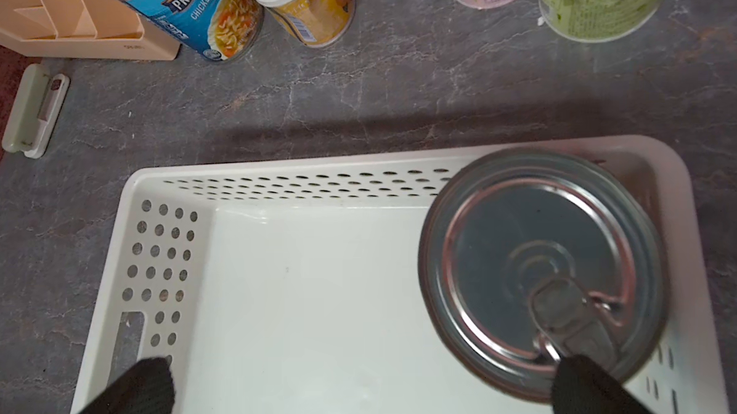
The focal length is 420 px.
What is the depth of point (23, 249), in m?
0.482
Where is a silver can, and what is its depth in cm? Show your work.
Pixel: (539, 257)
Edges: (426, 304), (660, 238)
Size in the image = √((660 − 426)² + (304 − 238)²) = 243 px
Physical size ≈ 8.6 cm
Distance from the camera = focal length × physical size ÷ size in the image = 420 × 8.6 ÷ 243 = 14.9 cm
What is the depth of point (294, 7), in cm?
32.8
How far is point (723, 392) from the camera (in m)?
0.145
